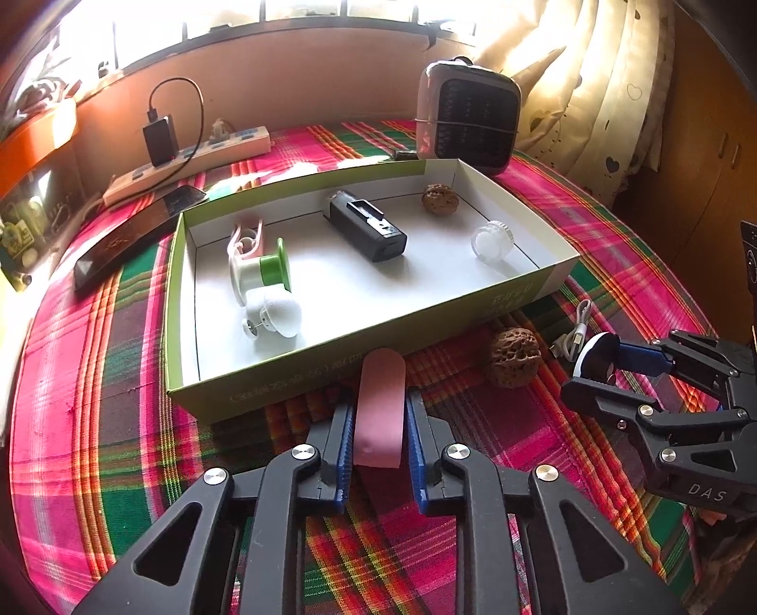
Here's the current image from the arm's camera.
**Question:** The pink eraser near (379, 419) width?
**Answer:** roughly 1.7 cm

**Question:** Let me check the distance from the box near (403, 291) to the pink eraser near (379, 419).
**Answer:** roughly 9.0 cm

**Question:** which one closer to camera, the pink eraser near (379, 419) or the box near (403, 291)?
**Answer:** the pink eraser

